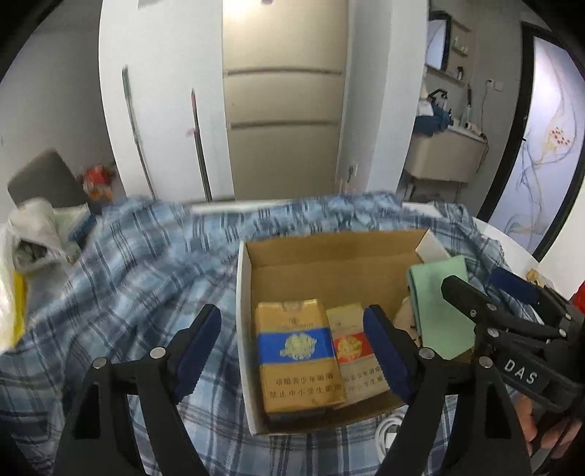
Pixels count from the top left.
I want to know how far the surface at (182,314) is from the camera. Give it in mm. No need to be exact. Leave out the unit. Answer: 207
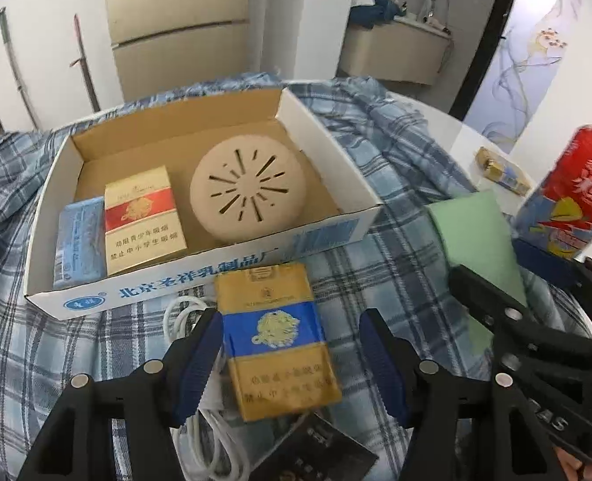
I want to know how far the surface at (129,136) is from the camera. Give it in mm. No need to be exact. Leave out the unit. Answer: 224
